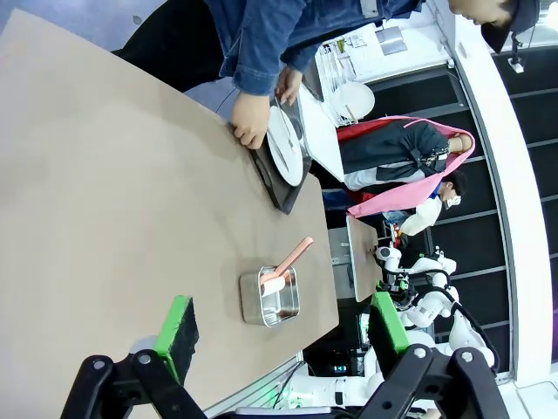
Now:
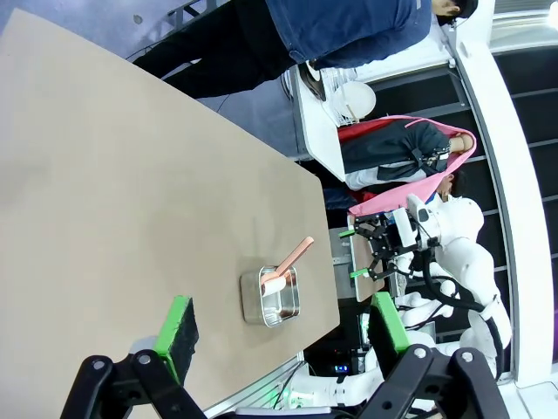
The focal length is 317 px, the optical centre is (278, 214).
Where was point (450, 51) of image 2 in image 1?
[449, 51]
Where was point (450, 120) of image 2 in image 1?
[449, 120]
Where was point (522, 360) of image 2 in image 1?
[521, 360]
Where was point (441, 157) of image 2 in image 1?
[440, 157]
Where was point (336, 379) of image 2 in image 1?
[335, 379]
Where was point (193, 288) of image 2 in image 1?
[193, 288]
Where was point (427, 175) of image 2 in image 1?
[426, 175]
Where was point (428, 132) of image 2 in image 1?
[427, 132]
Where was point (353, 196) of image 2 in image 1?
[352, 197]
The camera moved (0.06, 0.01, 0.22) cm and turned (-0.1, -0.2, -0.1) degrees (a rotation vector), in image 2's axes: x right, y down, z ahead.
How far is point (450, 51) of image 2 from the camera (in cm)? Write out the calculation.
In image 1: (449, 51)
Lens distortion: too large to triangulate
Estimated depth ≈ 416.0 cm
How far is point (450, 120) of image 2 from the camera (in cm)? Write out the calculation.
In image 1: (449, 120)
Lens distortion: too large to triangulate
Estimated depth ≈ 432.5 cm
